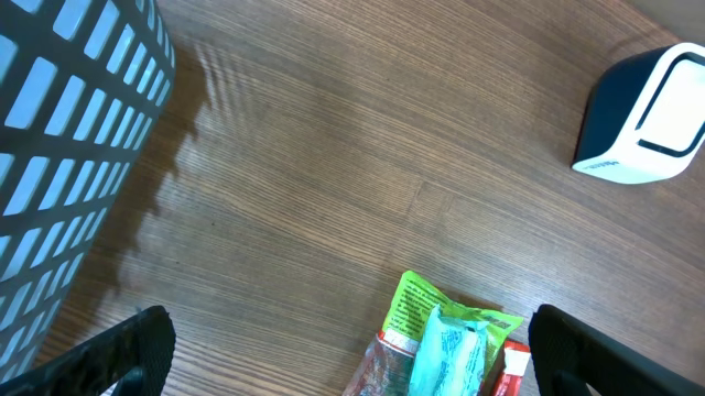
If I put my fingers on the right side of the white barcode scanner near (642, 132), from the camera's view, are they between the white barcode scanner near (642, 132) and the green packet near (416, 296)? No
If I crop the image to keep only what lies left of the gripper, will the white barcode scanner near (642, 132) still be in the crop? No
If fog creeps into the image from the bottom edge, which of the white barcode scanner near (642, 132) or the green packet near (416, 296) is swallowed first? The green packet
